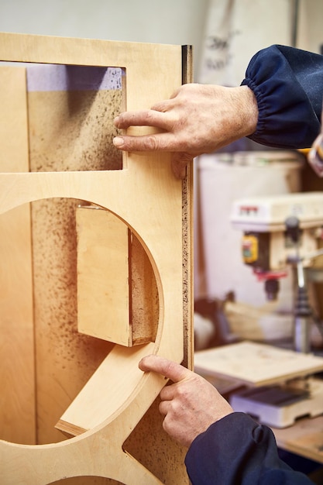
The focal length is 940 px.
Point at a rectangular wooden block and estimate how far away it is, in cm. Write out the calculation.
Position in the image: (114, 280)
Opposite edges: (94, 206), (131, 345)
Apparent size = √((131 - 94)² + (345 - 206)²) = 144 px
Real size ≈ 20.0 cm
Depth = focal length × real size / apparent size = 940 × 20.0 / 144 = 130.6 cm
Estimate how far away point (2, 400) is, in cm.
147.5
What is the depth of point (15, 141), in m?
1.42
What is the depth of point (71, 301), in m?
1.44
